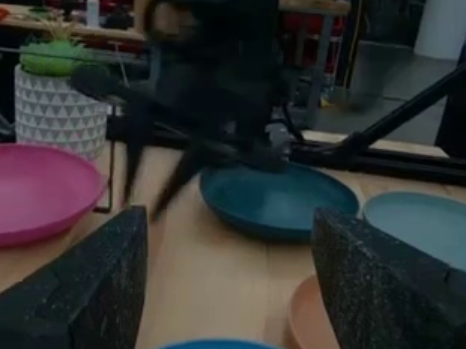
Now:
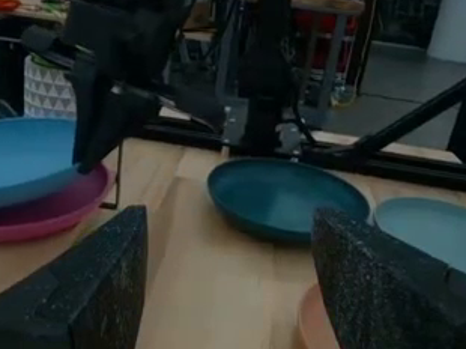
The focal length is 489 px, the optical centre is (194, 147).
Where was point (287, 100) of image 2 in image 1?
[277, 101]
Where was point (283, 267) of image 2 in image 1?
[276, 264]
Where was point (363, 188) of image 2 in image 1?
[352, 185]
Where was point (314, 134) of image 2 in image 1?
[304, 133]
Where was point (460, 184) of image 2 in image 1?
[448, 178]
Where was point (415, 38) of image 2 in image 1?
[402, 36]
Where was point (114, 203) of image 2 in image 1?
[108, 207]
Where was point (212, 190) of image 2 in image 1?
[204, 190]
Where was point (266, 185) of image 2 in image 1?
[257, 185]
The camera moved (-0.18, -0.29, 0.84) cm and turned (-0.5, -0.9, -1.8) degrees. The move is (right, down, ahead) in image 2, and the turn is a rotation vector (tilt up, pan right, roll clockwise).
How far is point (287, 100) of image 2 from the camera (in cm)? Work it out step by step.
Match in image 1: (277, 101)
Lens distortion: small
Without the rotation = (277, 101) rotated by (0.5, 0.9, 1.8) degrees = (286, 99)
Shift in x = 286 - 287 = -1 px, too small to triangulate
Depth by eye: about 74.1 cm
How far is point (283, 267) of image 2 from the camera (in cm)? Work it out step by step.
Match in image 1: (276, 264)
Lens distortion: small
Without the rotation = (276, 264) rotated by (0.5, 0.9, 1.8) degrees = (280, 262)
Shift in y = 262 - 267 = -5 px, too small to triangulate
Depth by eye: about 49.3 cm
